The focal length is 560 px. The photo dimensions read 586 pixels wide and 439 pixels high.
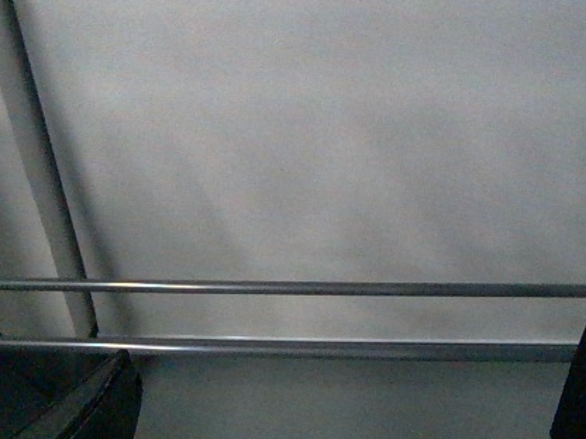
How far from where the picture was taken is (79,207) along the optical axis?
1328mm

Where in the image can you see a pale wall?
[324,100]

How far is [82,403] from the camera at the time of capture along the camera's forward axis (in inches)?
3.31

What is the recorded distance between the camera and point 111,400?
0.088 meters

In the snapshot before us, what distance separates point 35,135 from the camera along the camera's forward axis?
1.262 m

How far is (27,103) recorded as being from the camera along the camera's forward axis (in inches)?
48.36

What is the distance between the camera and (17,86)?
1199 millimetres

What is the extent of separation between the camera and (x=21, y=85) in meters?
1.209
